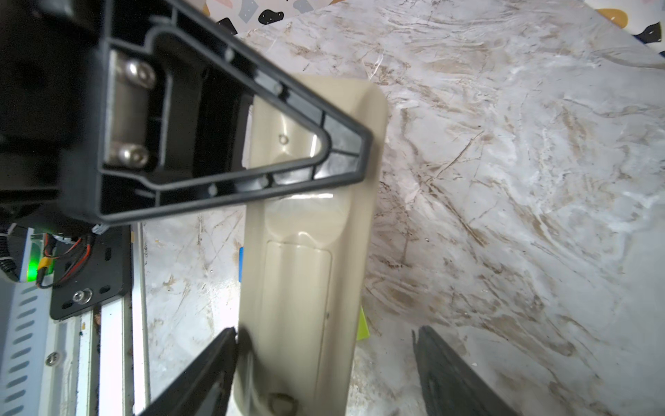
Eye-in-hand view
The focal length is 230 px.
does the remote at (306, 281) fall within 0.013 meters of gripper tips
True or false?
false
